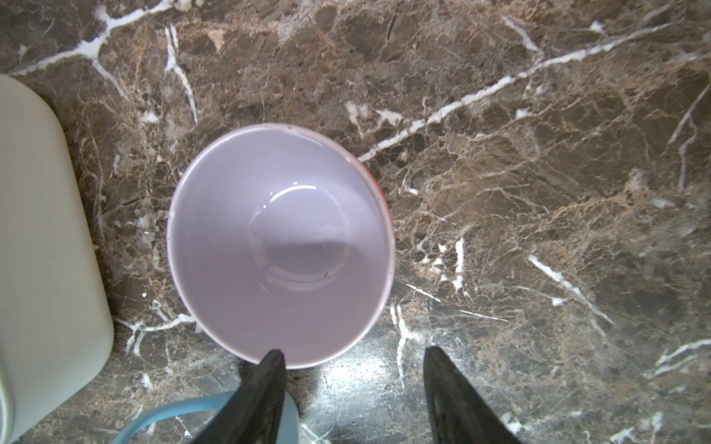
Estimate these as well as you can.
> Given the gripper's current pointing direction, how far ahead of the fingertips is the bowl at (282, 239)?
88 mm
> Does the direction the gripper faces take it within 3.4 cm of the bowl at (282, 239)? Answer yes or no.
No
